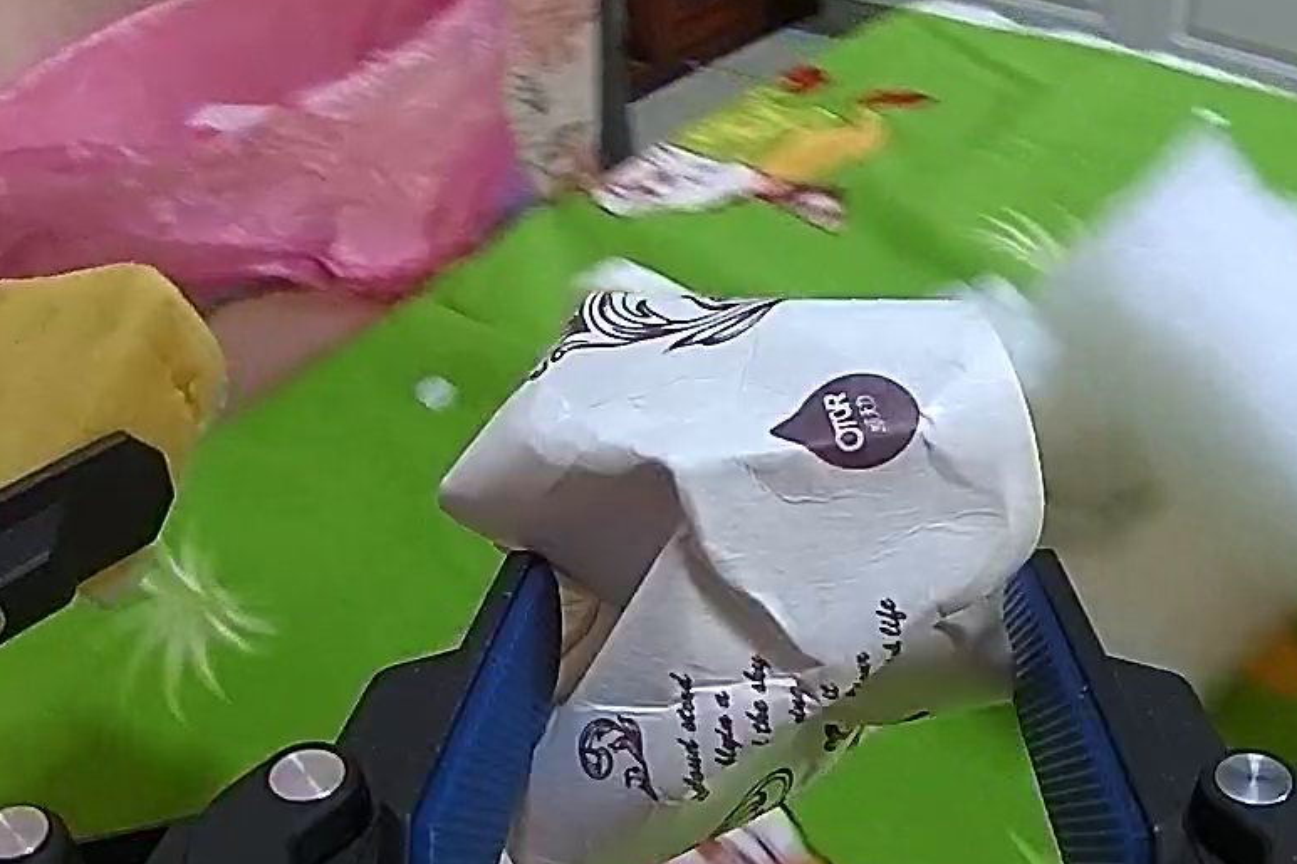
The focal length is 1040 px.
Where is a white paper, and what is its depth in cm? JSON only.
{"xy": [797, 500], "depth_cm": 10.3}
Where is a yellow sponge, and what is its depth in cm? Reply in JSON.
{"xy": [52, 363], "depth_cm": 13.7}
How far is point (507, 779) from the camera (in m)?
0.091
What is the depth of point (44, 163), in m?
0.250
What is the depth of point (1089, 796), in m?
0.080
